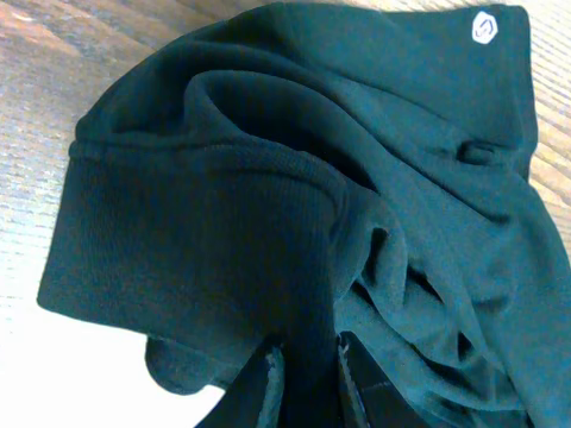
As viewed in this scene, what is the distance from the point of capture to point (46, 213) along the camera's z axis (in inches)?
7.02

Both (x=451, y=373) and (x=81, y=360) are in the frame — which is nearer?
(x=81, y=360)

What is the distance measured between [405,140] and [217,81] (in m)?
0.120

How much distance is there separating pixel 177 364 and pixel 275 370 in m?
0.128

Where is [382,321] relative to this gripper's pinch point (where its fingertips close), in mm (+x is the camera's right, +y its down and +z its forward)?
(53, 31, 133)

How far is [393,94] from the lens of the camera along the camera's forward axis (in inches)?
9.21

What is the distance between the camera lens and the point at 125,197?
0.570ft

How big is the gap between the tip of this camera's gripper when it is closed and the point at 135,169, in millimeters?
120

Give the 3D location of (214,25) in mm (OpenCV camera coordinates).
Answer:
(-36, -96, 199)

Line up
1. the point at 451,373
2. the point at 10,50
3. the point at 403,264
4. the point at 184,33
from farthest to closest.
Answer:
the point at 451,373
the point at 403,264
the point at 184,33
the point at 10,50

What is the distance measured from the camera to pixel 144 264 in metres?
0.170

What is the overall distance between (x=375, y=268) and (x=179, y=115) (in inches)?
5.11

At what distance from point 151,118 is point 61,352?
114mm

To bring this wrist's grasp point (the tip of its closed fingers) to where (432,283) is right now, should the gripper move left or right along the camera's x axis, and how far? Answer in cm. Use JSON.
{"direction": "right", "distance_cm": 8.6}

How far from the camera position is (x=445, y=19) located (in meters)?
0.244

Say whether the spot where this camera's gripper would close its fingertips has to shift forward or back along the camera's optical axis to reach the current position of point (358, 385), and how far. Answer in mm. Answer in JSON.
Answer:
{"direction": "back", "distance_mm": 32}

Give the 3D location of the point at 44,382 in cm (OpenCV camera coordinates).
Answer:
(-10.7, 7.5, 17.9)

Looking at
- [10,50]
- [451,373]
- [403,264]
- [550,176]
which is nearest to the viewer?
[10,50]

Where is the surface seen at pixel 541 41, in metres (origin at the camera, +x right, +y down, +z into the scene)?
(0.195, -0.132, 0.278)

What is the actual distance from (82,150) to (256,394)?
15.5 centimetres

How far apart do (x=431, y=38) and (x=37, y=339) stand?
27.1 cm

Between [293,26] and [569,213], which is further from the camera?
[569,213]

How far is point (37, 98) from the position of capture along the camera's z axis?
17.6cm

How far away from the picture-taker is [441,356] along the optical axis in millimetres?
239

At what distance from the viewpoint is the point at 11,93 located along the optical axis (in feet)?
0.568

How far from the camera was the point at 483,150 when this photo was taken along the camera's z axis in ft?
0.829
